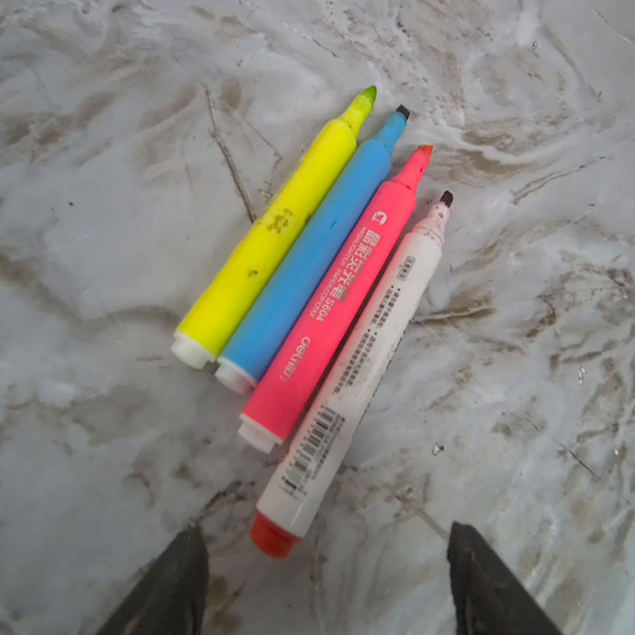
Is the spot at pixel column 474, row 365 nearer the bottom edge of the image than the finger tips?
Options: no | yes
no
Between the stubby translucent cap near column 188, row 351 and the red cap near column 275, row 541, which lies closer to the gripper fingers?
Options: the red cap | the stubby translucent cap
the red cap
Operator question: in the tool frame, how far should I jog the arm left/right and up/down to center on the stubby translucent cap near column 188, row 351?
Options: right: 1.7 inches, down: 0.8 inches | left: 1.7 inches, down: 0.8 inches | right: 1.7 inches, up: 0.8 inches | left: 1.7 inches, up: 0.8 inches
left: 1.7 inches, up: 0.8 inches
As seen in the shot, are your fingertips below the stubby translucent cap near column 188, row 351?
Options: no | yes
yes
